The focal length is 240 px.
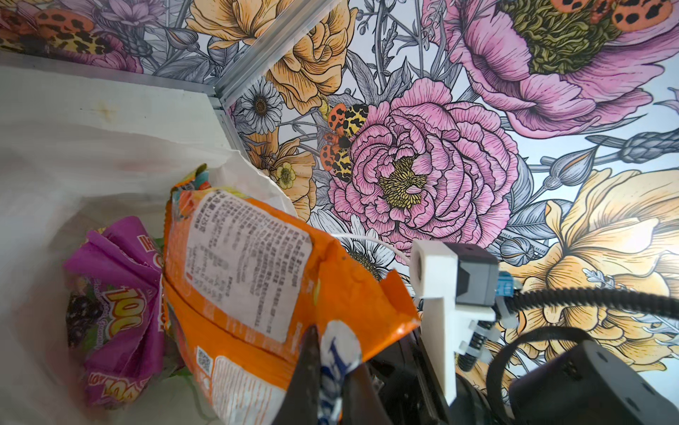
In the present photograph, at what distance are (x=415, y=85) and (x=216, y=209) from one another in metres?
0.430

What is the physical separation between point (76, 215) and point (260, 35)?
432 mm

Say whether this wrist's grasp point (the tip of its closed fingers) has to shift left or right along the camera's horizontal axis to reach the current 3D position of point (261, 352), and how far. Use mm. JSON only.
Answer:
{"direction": "left", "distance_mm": 29}

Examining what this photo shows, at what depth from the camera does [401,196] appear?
0.494 m

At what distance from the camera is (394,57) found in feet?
1.427

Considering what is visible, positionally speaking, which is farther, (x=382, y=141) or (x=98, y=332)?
(x=382, y=141)

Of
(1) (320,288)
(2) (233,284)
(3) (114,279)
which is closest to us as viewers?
(1) (320,288)

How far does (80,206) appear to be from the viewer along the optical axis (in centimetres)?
30.5

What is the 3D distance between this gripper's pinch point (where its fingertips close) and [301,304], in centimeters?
1.8

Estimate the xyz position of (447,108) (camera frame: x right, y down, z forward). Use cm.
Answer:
(20.6, -15.8, 42.0)

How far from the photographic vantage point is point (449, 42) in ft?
1.296

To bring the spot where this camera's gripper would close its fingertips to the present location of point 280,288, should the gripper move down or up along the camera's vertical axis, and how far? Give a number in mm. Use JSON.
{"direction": "up", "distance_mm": 19}

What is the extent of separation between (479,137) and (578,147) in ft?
0.435

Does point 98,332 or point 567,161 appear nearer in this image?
point 98,332

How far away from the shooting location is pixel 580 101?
347 millimetres

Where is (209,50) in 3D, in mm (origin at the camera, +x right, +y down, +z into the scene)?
(-242, -285, 473)

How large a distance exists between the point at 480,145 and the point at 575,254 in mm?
231

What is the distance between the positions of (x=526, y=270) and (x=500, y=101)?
283 millimetres

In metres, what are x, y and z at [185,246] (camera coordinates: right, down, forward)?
(-0.076, 0.020, 0.124)

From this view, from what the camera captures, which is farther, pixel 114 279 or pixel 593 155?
pixel 593 155

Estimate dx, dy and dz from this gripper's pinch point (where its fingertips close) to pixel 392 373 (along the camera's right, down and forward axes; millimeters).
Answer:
(40, 50, 58)

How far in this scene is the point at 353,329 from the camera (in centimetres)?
7.1

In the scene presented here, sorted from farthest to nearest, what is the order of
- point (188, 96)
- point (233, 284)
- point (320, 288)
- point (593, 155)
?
point (188, 96), point (593, 155), point (233, 284), point (320, 288)

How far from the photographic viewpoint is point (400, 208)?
0.503 metres

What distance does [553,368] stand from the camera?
5.88 inches

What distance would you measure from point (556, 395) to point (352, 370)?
0.510ft

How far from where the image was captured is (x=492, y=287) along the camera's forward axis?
0.144m
